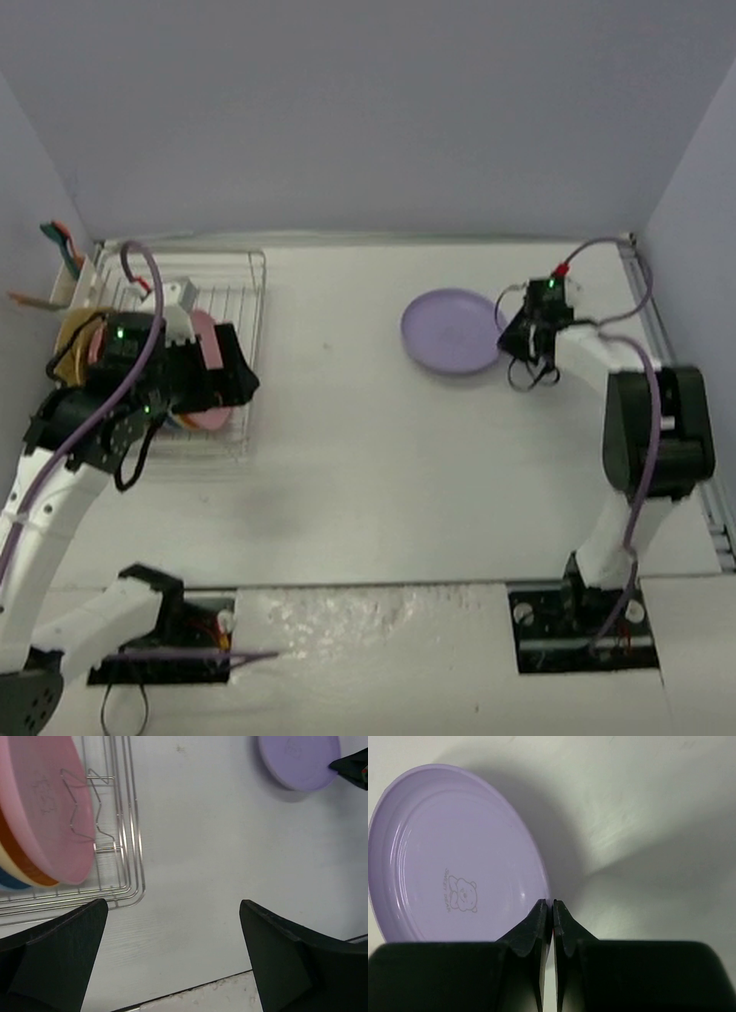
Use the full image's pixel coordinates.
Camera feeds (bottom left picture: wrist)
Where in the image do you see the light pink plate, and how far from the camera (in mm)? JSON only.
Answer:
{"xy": [49, 811], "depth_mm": 215}

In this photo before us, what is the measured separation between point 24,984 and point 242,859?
41.7 centimetres

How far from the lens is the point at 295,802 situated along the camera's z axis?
0.487 meters

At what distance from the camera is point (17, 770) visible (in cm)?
16.1

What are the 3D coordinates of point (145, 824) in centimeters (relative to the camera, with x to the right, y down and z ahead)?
(-6.2, -9.1, 38.5)

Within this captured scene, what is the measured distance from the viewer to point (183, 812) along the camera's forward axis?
16.03 inches

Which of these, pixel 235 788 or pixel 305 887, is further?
pixel 305 887

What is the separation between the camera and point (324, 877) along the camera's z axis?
20.34 inches

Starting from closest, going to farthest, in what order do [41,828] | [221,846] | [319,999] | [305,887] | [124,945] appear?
[319,999], [41,828], [124,945], [221,846], [305,887]

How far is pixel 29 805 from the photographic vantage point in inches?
6.73

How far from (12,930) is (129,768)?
31.0cm

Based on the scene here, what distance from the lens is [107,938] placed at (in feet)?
1.207

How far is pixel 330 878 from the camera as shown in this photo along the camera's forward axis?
1.714 feet

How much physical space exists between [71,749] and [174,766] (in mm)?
177

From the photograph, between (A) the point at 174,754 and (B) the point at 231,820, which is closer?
(A) the point at 174,754

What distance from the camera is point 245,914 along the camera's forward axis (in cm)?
13.6

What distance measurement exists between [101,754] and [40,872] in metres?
0.244

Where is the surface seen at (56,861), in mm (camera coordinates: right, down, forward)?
(-118, -15, 210)
